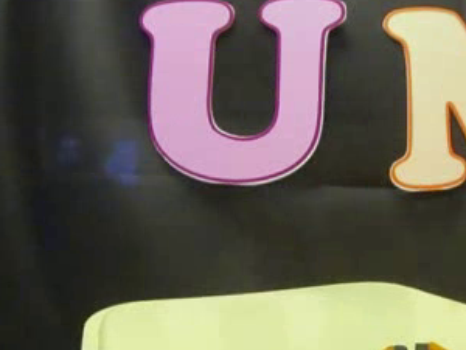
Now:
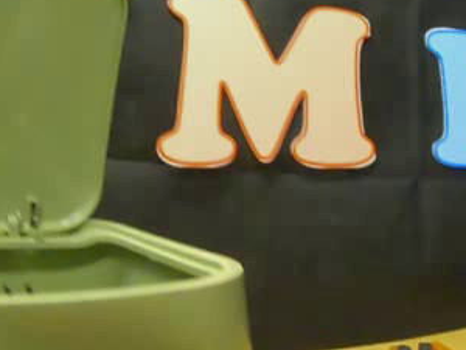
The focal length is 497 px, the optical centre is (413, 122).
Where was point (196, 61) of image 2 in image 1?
[420, 83]
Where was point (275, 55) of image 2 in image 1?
out of view
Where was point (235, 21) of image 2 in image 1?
[453, 38]
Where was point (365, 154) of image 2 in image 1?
out of view
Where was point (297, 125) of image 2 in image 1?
out of view
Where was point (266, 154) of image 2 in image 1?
out of view
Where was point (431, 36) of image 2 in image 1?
out of view
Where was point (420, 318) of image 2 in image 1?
out of view
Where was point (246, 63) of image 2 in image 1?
out of view
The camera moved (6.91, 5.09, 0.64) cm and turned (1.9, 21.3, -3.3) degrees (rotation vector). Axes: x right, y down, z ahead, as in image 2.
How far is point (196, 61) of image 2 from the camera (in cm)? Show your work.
Same point in image 1: (420, 83)
Lens distortion: too large to triangulate
Depth ≈ 66.8 cm
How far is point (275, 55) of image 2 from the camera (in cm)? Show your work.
Same point in image 1: out of view, so can't triangulate
Depth ≈ 74.1 cm
